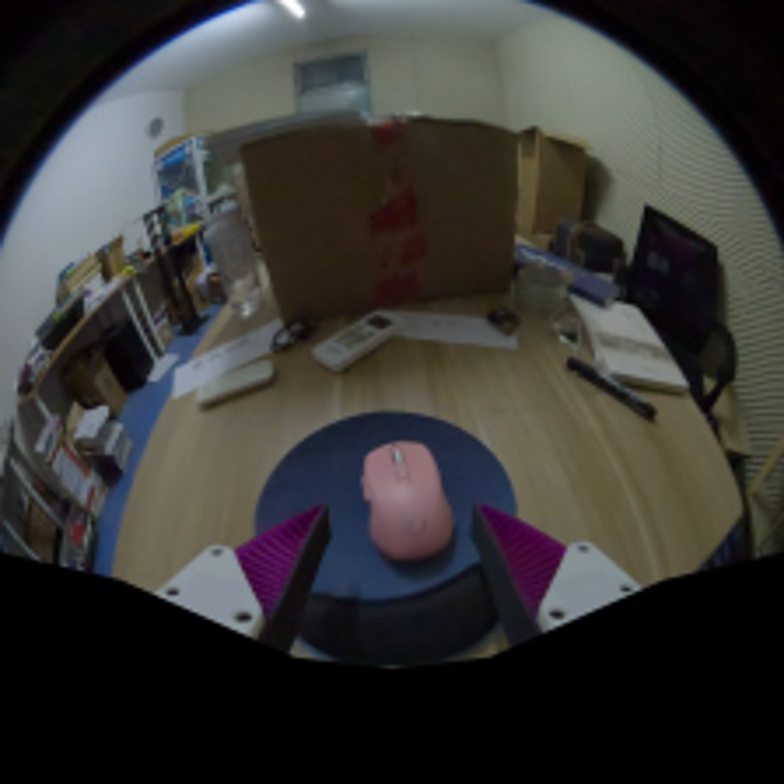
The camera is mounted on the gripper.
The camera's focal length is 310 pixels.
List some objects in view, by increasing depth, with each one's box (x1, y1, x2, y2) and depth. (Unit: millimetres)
pink computer mouse: [360, 441, 455, 560], 202 mm
dark blue mouse pad: [256, 413, 514, 602], 280 mm
black pen: [567, 357, 658, 420], 309 mm
white notebook: [570, 294, 690, 392], 370 mm
white remote control: [196, 360, 273, 406], 379 mm
cardboard box: [242, 119, 518, 322], 382 mm
white remote control: [312, 312, 402, 371], 392 mm
clear plastic cup: [203, 206, 262, 318], 436 mm
black cable: [273, 318, 315, 354], 443 mm
white paper sheet: [392, 312, 518, 350], 449 mm
white paper sheet: [172, 318, 284, 399], 459 mm
cardboard box: [518, 126, 588, 238], 1426 mm

